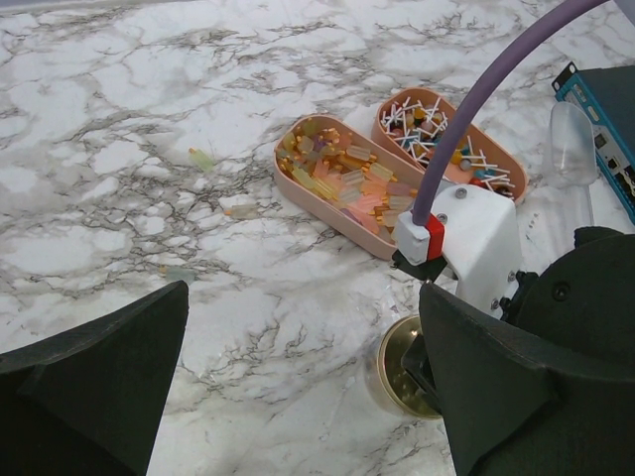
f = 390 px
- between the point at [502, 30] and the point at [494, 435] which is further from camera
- the point at [502, 30]
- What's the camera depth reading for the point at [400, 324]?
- around 332 millimetres
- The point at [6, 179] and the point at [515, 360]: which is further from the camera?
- the point at [6, 179]
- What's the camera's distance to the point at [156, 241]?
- around 403 millimetres
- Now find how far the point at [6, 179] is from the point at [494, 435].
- around 506 millimetres
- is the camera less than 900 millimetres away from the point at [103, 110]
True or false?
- true
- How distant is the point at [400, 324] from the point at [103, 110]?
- around 418 millimetres
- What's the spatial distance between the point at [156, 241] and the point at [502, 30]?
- around 611 millimetres
